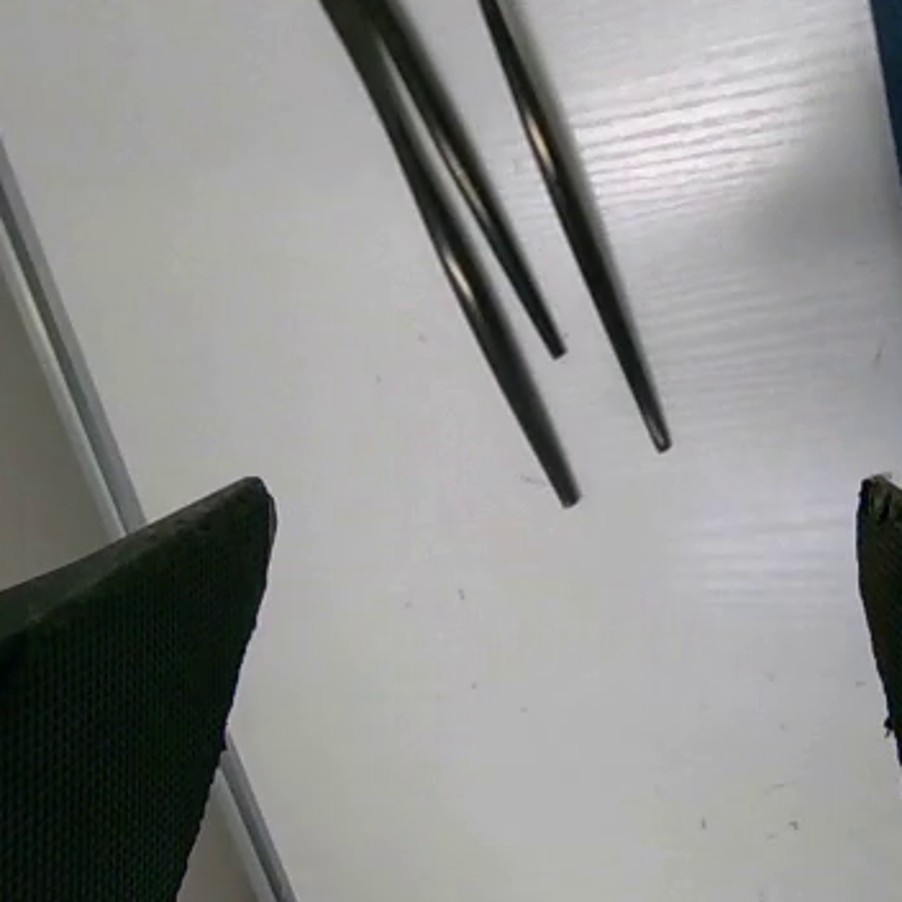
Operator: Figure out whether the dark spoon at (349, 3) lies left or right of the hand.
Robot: left
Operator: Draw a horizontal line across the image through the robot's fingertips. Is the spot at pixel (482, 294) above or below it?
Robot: above
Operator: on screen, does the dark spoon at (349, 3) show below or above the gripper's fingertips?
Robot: above
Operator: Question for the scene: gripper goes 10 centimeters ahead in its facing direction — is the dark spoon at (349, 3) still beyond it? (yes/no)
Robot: yes
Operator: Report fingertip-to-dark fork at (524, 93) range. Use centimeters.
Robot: 16.0 centimeters
